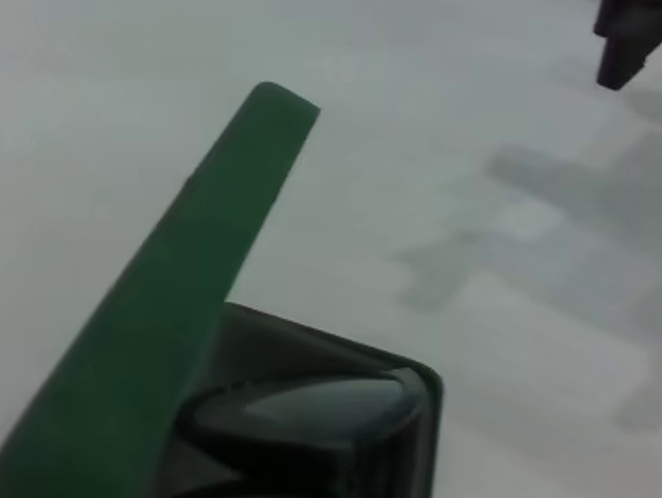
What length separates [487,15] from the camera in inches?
27.68

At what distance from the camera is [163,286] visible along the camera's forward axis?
0.593ft

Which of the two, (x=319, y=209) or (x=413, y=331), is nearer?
(x=413, y=331)

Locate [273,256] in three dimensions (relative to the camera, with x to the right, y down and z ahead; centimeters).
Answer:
(-1.8, 0.2, 36.5)

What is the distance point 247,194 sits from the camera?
21.7 centimetres

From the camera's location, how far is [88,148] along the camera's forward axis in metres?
0.40

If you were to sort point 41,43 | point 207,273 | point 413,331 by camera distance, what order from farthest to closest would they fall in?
point 41,43, point 413,331, point 207,273

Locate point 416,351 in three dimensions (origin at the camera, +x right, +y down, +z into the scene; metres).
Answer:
(0.025, 0.030, 0.336)

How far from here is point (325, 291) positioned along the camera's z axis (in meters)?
0.35

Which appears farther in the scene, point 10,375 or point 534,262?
point 534,262

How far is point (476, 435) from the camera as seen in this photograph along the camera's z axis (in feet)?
1.01

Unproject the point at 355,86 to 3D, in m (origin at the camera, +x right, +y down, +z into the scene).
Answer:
(0.011, -0.075, 0.530)

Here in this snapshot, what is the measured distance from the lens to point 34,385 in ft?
0.90

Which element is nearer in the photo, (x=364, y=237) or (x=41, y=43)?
(x=364, y=237)

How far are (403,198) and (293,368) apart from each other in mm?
144

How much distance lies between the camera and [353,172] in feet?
1.45

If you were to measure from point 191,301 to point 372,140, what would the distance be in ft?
0.99

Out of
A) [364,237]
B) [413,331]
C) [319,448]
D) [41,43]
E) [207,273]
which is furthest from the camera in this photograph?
[41,43]

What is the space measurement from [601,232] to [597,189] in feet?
0.15

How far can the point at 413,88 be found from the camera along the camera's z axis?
549mm

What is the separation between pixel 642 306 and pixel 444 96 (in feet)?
0.59

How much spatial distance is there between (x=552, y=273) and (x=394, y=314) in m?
0.08

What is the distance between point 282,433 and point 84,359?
11.7cm
